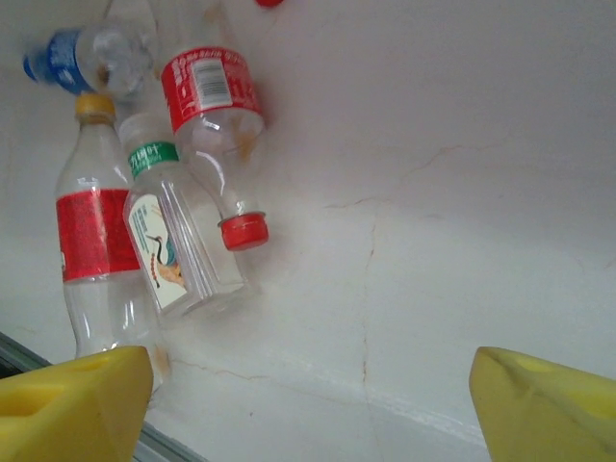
After releasing the red-capped bottle at (214,106), which way in the camera image should the wrist move to get to the blue-labelled bottle at (69,58), right or left? -> left
To decrease the gap between the red-capped bottle at (214,106) and the blue-labelled bottle at (69,58) by moving only the red-capped bottle at (214,106), do I sweep it right or left in the image? -> left
Starting a slow upward pan at the bottom of the picture, which would a viewer see before the other: the blue-labelled bottle at (69,58) or the yellow-capped bottle at (96,241)? -> the yellow-capped bottle
